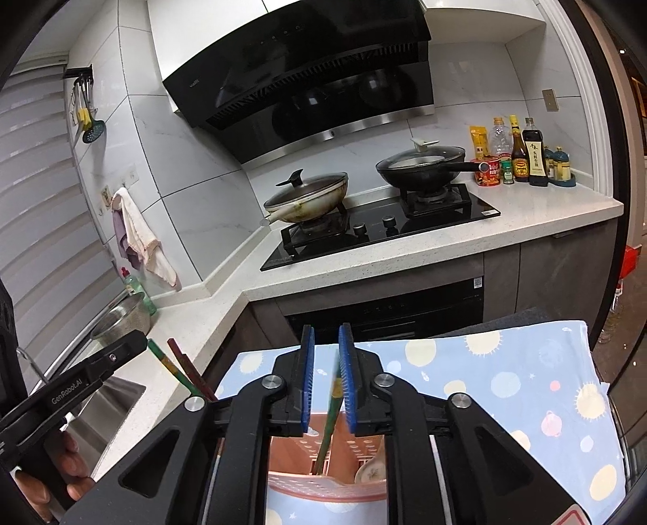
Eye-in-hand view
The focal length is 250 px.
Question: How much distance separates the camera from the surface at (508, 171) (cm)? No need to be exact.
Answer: 75 cm

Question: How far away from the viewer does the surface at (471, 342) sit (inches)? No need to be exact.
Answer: 14 in

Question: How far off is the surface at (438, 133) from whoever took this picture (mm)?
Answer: 892 mm

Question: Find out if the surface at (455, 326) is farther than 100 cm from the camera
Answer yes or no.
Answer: no

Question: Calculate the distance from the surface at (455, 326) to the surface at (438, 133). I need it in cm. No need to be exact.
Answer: 81 cm

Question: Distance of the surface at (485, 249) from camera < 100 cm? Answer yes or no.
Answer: yes

